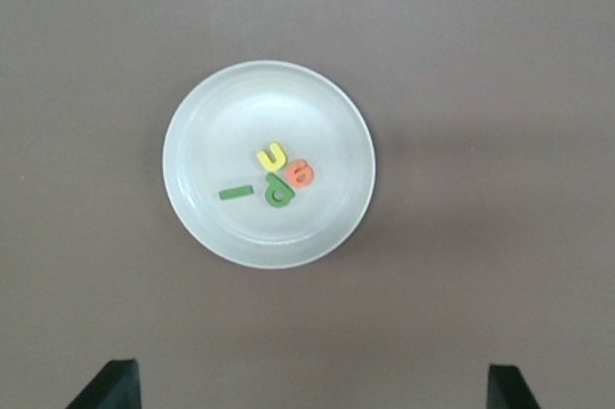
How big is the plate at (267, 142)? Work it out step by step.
Physical size ~ 19.7 cm
Edge pixels: (164, 164), (374, 164)
Size in pixels = 374 - 164 = 210 px
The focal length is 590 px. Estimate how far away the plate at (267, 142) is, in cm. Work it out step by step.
Distance = focal length * physical size / size in pixels = 590 * 19.7 / 210 = 55.3 cm
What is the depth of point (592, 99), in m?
0.56
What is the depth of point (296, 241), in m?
0.58
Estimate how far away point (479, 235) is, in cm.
58.9
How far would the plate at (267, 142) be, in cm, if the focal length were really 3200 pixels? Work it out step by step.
Distance = focal length * physical size / size in pixels = 3200 * 19.7 / 210 = 300.2 cm
